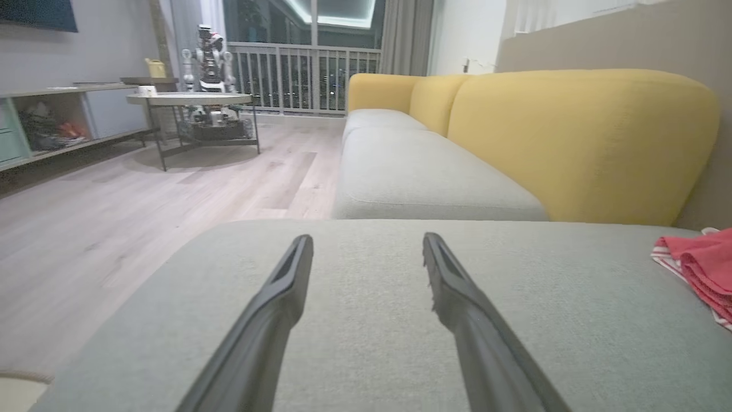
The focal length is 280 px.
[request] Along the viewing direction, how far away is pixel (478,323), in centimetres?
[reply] It's 6.6 centimetres away.
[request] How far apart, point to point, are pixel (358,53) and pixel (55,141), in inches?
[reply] My estimate is 124.7 inches.
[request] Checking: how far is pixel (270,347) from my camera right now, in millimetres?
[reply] Around 68 millimetres.
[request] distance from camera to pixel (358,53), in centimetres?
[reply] That's 360.2 centimetres.
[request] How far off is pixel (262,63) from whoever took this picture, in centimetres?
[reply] About 360.9 centimetres.
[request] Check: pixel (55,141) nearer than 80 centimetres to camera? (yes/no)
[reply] no
